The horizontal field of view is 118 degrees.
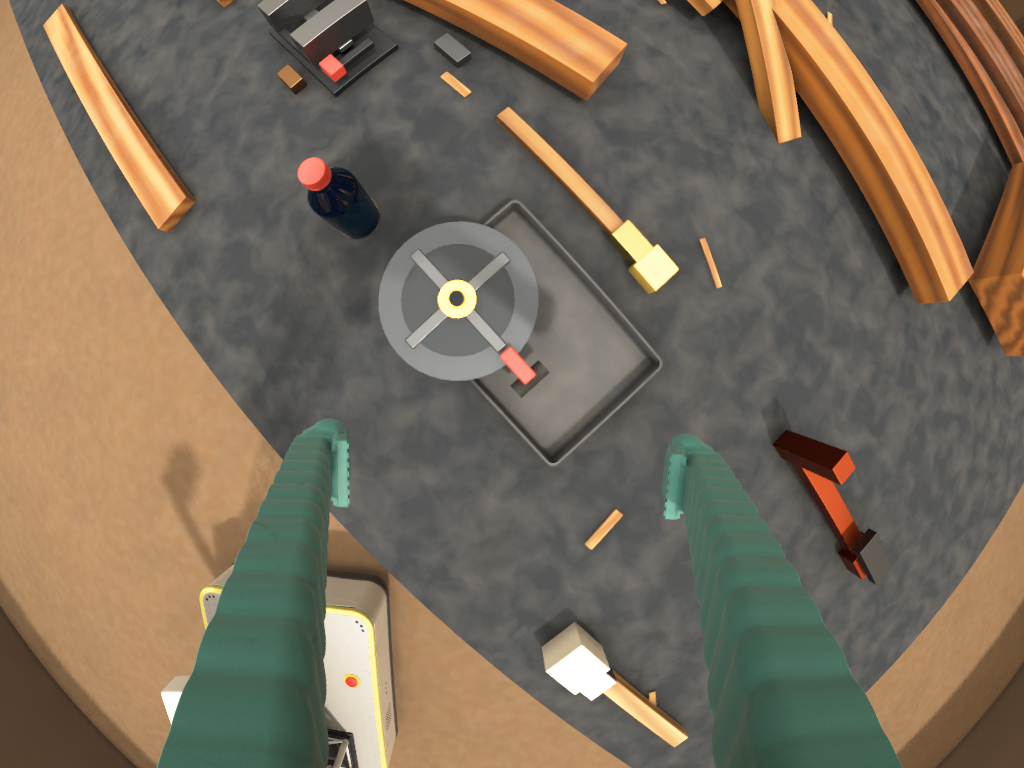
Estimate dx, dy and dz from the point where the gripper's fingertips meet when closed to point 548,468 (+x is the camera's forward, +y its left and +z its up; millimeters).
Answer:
(298, -47, -53)

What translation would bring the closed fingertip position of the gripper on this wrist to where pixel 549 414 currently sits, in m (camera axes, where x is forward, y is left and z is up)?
(0.290, -0.047, 0.014)

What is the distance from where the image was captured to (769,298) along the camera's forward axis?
59.4 centimetres

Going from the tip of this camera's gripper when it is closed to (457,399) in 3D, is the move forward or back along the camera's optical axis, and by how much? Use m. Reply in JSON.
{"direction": "forward", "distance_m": 0.289}

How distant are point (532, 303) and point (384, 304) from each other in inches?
6.17

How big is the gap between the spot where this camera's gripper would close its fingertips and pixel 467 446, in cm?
29.8

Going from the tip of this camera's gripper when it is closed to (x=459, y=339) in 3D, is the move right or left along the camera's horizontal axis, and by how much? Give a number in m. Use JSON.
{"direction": "left", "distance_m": 0.052}

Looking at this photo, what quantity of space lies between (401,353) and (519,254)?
0.16 metres

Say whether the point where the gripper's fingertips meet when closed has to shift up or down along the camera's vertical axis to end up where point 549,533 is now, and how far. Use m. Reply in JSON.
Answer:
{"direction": "down", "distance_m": 0.137}

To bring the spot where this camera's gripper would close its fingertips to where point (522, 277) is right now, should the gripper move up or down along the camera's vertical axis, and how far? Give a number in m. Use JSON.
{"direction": "up", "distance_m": 0.162}

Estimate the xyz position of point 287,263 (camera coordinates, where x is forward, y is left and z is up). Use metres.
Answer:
(0.570, 0.282, 0.151)

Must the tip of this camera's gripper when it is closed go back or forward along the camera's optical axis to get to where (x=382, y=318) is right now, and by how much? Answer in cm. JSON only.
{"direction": "forward", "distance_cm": 21.4}

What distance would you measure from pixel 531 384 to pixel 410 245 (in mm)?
196

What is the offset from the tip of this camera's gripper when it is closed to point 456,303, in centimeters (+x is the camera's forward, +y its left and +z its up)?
(20.1, 5.4, 13.2)

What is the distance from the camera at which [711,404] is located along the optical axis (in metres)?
0.60

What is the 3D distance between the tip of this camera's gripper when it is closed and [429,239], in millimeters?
305

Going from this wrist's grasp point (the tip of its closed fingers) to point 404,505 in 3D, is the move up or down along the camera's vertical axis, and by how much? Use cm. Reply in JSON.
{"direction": "down", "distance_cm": 10.0}

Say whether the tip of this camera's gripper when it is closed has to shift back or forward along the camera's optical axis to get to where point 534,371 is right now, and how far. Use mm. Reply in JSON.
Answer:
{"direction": "forward", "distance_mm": 216}

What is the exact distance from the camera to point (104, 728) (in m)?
1.40

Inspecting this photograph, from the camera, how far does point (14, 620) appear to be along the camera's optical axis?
1.35 metres
